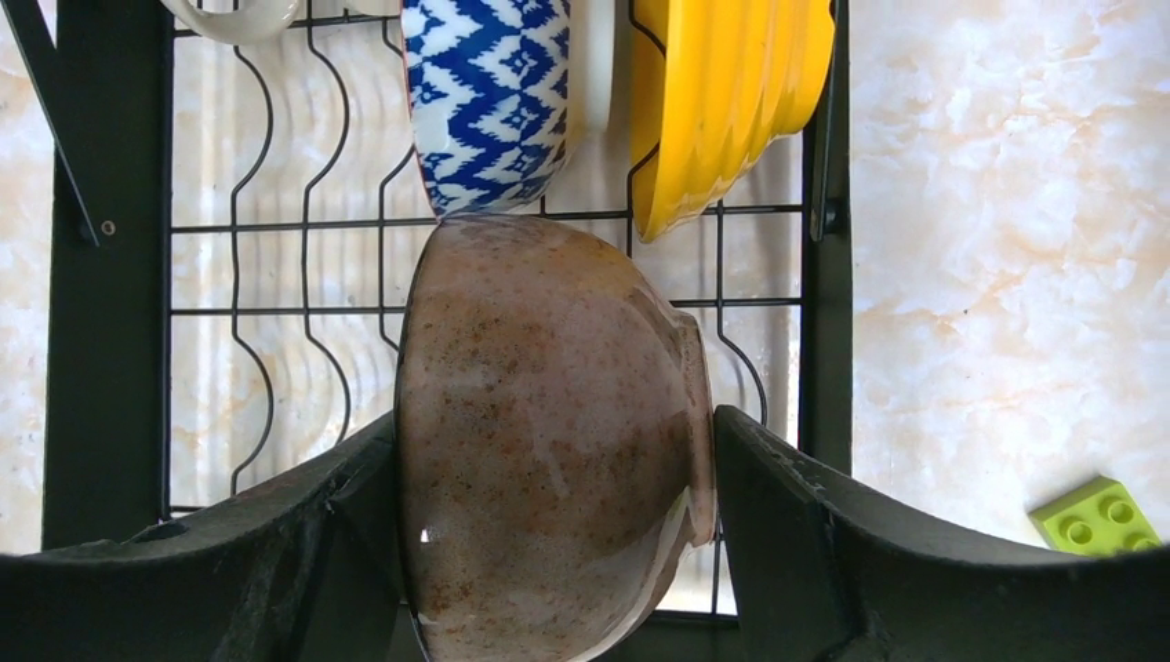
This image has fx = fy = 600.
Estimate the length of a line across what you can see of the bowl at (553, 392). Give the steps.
True span ~ 6.6 cm
Opposite edges: (398, 439), (711, 439)
Apparent span = 711 - 398 = 313 px
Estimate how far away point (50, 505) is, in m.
0.218
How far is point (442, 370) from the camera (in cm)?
11.1
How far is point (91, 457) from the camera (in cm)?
23.4
